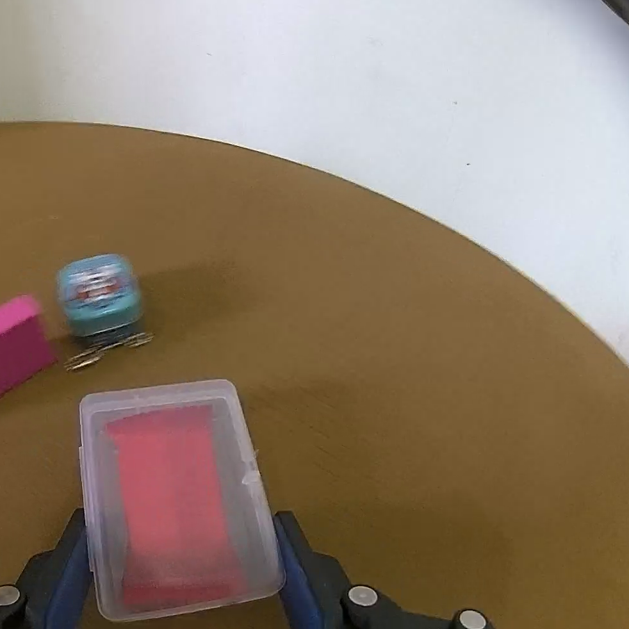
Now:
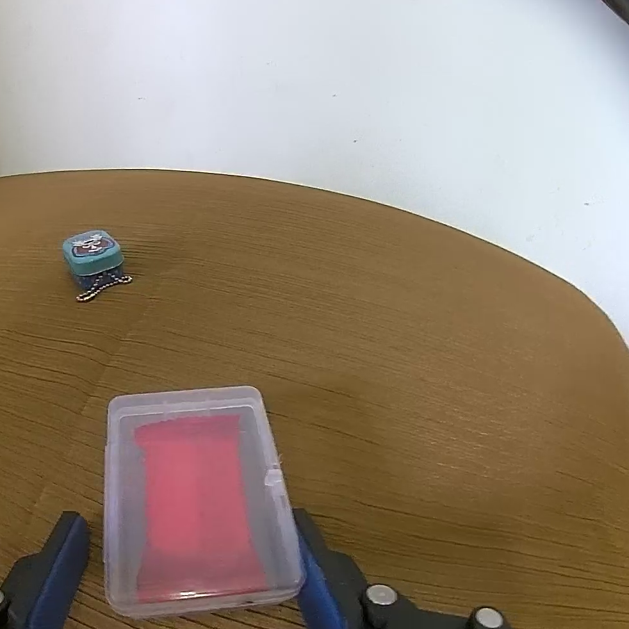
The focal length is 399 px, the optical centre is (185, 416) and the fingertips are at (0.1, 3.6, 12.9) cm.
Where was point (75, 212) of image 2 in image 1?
[100, 188]
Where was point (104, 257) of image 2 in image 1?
[112, 313]
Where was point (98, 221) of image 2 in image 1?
[122, 208]
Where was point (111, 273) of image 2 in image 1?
[119, 333]
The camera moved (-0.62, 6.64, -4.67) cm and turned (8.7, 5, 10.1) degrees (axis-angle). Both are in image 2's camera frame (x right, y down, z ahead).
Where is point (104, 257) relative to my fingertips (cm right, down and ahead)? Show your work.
Same point in image 1: (112, 313)
Lens distortion: noticeable, but triangulation still works here
Without the rotation = (112, 313) rotated by (-8.7, -5, -10.1) degrees = (66, 391)
Disparity in y = 391 − 257 = 134 px
Pixels from centre = 391 − 416 = -25 px
Depth = (focal length × move down − pixels from centre × move ahead) / disparity = (399 × 6.64 − (-25) × (-4.67)) / 134 = (2649.36 − 116.75) / 134 = 2532.61 / 134 = 18.9 cm
Right of the camera ≈ -4.2 cm
Down from the camera ≈ -8.1 cm
From the fingertips = (right, down, depth) − fingertips = (-4.2, -8.1, 18.9) − (0.1, 3.6, 12.9) = (-4.3, -11.7, 6.0) cm
Is that point where the fingertips would close? no
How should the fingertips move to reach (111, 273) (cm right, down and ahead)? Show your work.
Same point in image 1: (119, 333)
Lens distortion: small
Without the rotation = (119, 333) rotated by (-8.7, -5, -10.1) degrees = (76, 409)
Disparity in y = 409 − 273 = 136 px
Pixels from centre = 409 − 416 = -7 px
Depth = (focal length × move down − pixels from centre × move ahead) / disparity = (399 × 6.64 − (-7) × (-4.67)) / 136 = (2649.36 − 32.69) / 136 = 2616.67 / 136 = 19.2 cm
Right of the camera ≈ -3.8 cm
Down from the camera ≈ -7.3 cm
From the fingertips = (right, down, depth) − fingertips = (-3.8, -7.3, 19.2) − (0.1, 3.6, 12.9) = (-3.9, -10.9, 6.3) cm
Is that point where the fingertips would close? no
